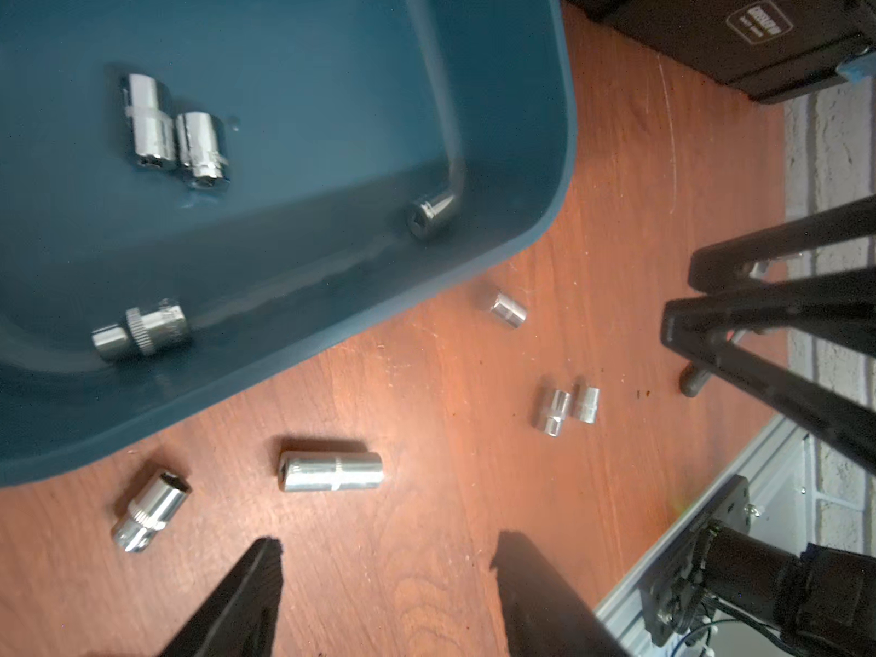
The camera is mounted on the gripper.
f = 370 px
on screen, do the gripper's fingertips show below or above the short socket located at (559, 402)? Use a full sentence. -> In the photo, the gripper's fingertips are below the short socket located at (559, 402).
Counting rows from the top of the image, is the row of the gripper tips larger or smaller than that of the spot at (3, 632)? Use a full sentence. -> The row number is smaller for the gripper tips.
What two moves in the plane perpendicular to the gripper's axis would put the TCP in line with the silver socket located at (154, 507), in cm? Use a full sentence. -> The in-plane displacement from the gripper axis to the silver socket located at (154, 507) amounts to 9.0 cm left and 2.9 cm down.
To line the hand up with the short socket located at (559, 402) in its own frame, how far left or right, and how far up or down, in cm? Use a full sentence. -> In the gripper's frame, pointing the fingers straight at the short socket located at (559, 402) calls for a shift of 11.1 cm right and 6.2 cm down.
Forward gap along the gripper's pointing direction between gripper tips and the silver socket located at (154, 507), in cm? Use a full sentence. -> Only counting the approach direction, the silver socket located at (154, 507) is forward of the fingertip plane by 3.3 cm.
